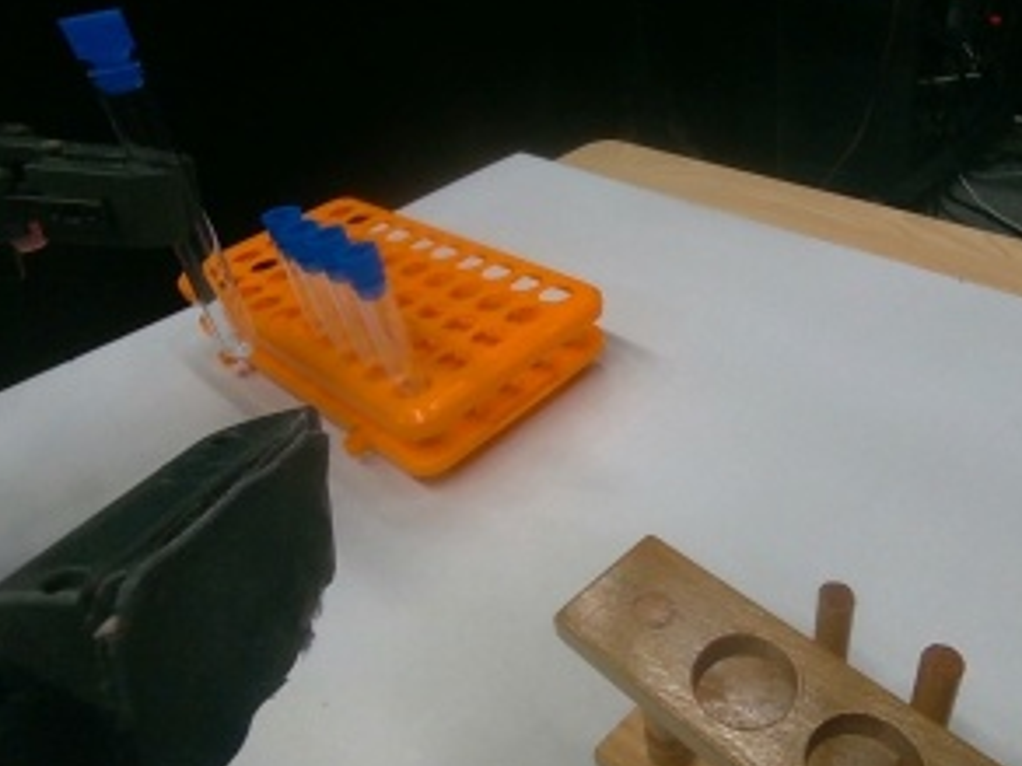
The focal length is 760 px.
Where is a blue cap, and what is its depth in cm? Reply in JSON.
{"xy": [99, 36], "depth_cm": 21.5}
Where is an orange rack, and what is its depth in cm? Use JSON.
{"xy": [502, 316], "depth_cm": 36.9}
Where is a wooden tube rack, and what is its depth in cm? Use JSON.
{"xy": [764, 732], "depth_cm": 15.6}
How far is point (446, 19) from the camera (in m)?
1.336
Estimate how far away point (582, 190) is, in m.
0.587
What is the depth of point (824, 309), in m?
0.421
